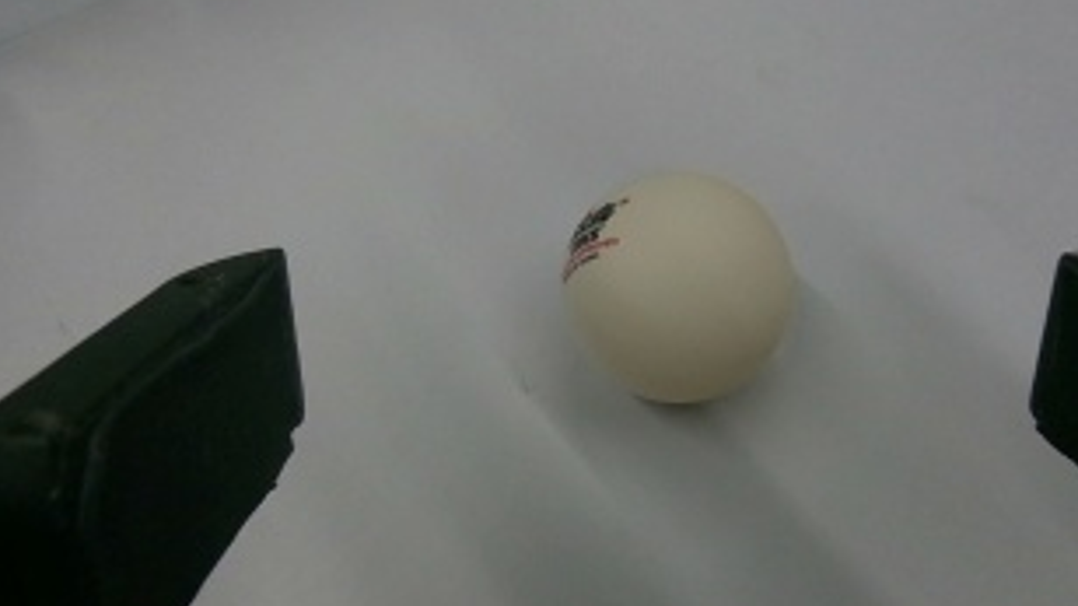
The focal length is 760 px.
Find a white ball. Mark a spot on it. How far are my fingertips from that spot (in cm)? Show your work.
Where the fingertips would meet: pixel (660, 288), depth ≈ 11.2 cm
White ball: pixel (677, 274), depth ≈ 11.5 cm
Forward = object depth - fingertip depth = 11.5 - 11.2 = 0.3 cm
Right of the fingertips ≈ 0.3 cm
Down from the fingertips ≈ -0.2 cm
Straight-line distance = √(forward² + right² + down²) = √(0.3² + 0.3² + (-0.2)²) = 0.5 cm
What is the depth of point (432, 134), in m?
0.171
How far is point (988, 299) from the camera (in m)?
0.152
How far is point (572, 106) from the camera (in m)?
0.176
